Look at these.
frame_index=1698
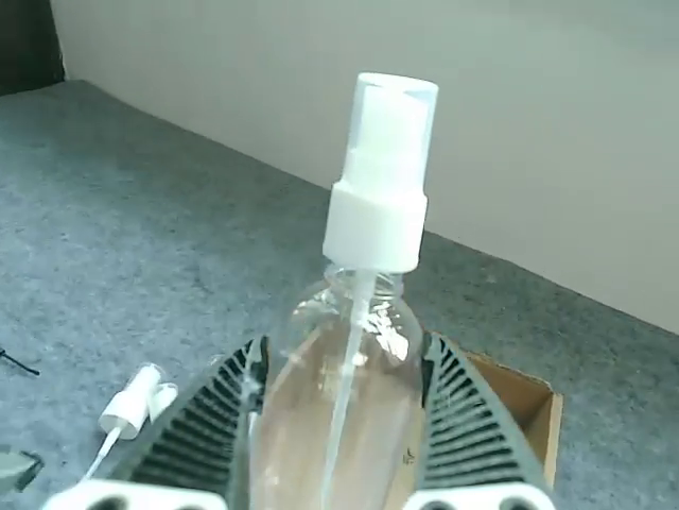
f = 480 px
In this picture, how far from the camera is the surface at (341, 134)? 0.480 m
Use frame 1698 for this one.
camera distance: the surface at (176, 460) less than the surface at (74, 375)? Yes
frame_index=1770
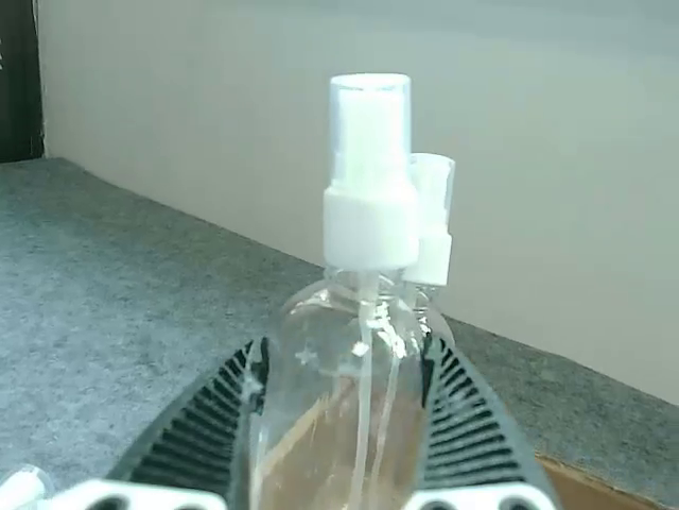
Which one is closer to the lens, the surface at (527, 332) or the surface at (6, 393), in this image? The surface at (6, 393)
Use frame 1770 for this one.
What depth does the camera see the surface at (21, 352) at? 0.258 m
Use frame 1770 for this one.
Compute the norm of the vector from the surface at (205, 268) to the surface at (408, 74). 0.218 m
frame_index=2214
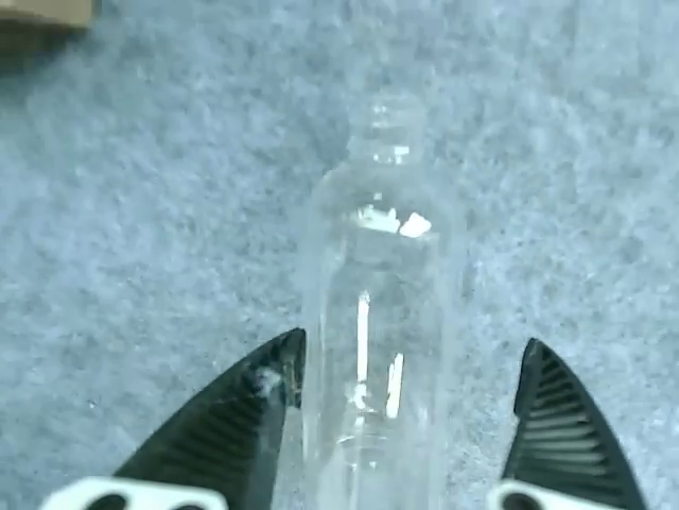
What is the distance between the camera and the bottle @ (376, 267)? 0.145 m
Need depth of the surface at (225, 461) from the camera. 0.084 m
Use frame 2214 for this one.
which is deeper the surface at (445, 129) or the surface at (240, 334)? The surface at (240, 334)
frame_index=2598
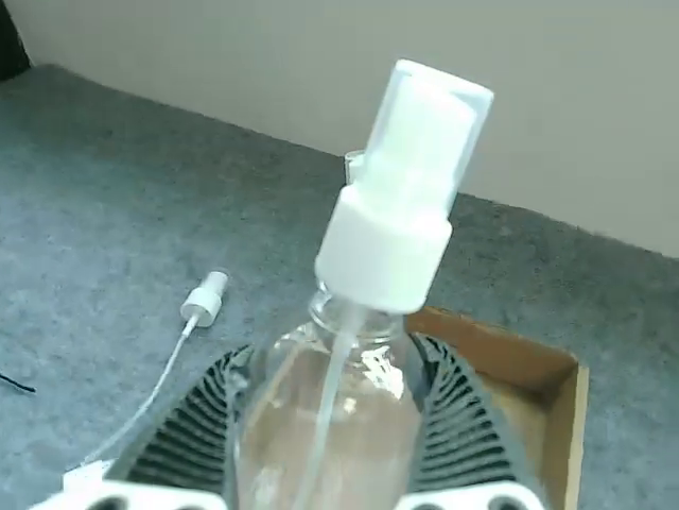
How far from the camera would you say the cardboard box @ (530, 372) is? 0.283 m
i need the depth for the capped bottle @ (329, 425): 0.100 m
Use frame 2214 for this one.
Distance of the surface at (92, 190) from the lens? 0.135 m
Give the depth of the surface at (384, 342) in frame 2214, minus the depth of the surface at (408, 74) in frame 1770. -0.201 m
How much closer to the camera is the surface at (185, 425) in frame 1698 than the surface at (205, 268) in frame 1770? 0.299 m
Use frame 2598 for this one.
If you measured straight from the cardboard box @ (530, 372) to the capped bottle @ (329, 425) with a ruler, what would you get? 0.217 m
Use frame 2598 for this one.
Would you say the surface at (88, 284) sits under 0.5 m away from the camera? Yes
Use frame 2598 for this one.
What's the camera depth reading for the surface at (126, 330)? 0.322 m
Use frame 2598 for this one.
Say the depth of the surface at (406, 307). 0.101 m
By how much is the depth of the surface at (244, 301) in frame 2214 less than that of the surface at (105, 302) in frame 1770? 0.169 m
